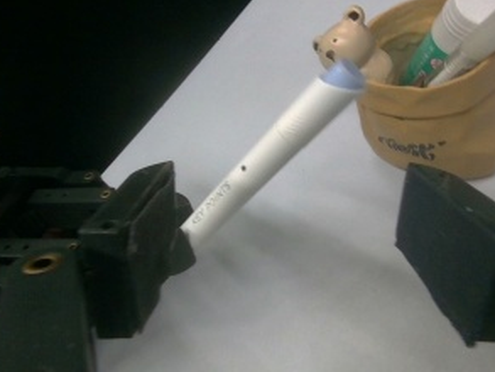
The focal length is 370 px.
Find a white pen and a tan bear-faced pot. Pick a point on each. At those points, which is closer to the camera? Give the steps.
White pen: pixel (274, 147), depth: about 11.4 cm
Tan bear-faced pot: pixel (441, 125), depth: about 17.2 cm
Compare the depths: 11.4 < 17.2
Answer: white pen
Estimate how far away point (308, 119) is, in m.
0.10
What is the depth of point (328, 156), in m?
0.27
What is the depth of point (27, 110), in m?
0.78
